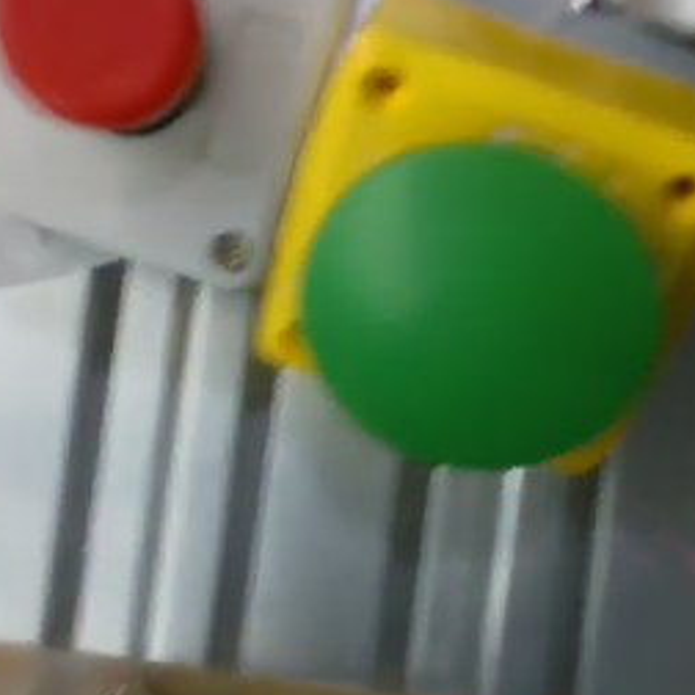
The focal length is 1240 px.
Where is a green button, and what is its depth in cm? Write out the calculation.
Pixel: (484, 307)
Edge pixels: (304, 306), (660, 306)
Size in pixels = 660 - 304 = 356 px
Real size ≈ 5.7 cm
Distance = focal length · real size / size in pixels = 1240 · 5.7 / 356 = 19.9 cm
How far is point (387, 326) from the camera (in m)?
0.204
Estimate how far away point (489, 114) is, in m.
0.208
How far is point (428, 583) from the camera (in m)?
0.296
